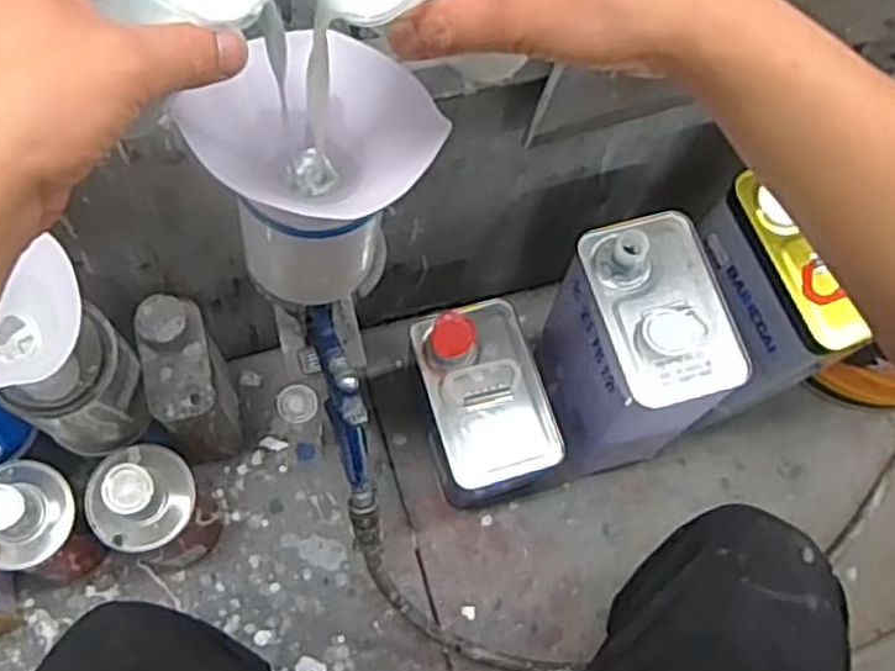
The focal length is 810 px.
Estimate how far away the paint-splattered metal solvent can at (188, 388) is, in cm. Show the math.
Endpoints: (156, 294), (212, 461)
Physical size ≈ 17.9 cm
Size in the image = √((212 - 156)² + (461 - 294)²) = 176 px
Depth = focal length · physical size / size in the image = 810 · 17.9 / 176 = 82.4 cm
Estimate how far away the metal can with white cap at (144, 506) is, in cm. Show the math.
Endpoints: (84, 513), (218, 513)
Physical size ≈ 13.2 cm
Size in the image = 218 - 84 = 134 px
Depth = focal length · physical size / size in the image = 810 · 13.2 / 134 = 79.8 cm
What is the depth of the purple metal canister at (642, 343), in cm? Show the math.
Endpoints: (595, 230), (663, 448)
Physical size ≈ 23.2 cm
Size in the image = √((663 - 595)² + (448 - 230)²) = 228 px
Depth = focal length · physical size / size in the image = 810 · 23.2 / 228 = 82.4 cm
